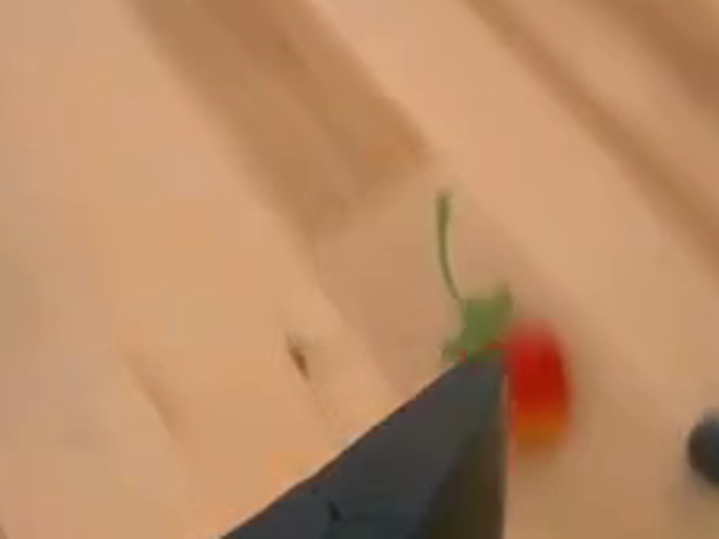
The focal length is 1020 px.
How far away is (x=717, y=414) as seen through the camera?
8.42 inches

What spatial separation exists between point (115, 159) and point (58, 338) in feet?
0.17

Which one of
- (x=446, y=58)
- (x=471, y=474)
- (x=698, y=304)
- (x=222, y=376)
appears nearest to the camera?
(x=471, y=474)

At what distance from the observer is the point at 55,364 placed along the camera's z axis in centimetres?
26.7

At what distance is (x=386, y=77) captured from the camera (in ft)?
0.92

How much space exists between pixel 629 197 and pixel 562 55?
0.157ft

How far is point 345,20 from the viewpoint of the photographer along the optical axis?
292mm

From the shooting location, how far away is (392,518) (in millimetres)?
70

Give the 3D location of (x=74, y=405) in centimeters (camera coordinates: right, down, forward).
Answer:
(-6.5, 3.2, 26.1)

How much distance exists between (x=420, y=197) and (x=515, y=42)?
52 mm

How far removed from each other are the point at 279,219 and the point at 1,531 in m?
0.09

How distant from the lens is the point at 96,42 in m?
0.31

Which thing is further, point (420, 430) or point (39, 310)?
point (39, 310)

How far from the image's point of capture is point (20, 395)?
0.27 m

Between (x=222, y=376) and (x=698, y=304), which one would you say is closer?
(x=698, y=304)

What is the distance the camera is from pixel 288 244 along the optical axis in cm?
26.4

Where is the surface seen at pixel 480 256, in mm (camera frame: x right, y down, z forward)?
(30, -3, 248)

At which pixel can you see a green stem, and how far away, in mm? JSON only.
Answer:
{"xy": [477, 323], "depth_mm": 240}
